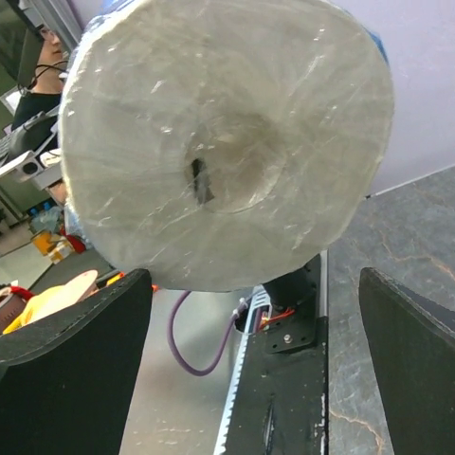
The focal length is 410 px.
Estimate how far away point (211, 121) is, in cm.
12.5
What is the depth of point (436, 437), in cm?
8.6
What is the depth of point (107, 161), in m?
0.12
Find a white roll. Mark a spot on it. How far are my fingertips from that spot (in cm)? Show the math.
Where the fingertips would meet: at (255, 276), depth ≈ 14.9 cm
White roll: at (228, 108), depth ≈ 12.3 cm
Ahead = object depth - fingertip depth = 12.3 - 14.9 = -2.6 cm
Right of the fingertips ≈ -0.8 cm
Down from the fingertips ≈ -5.3 cm
Total distance = √(ahead² + right² + down²) = √((-2.6)² + (-0.8)² + (-5.3)²) = 6.0 cm
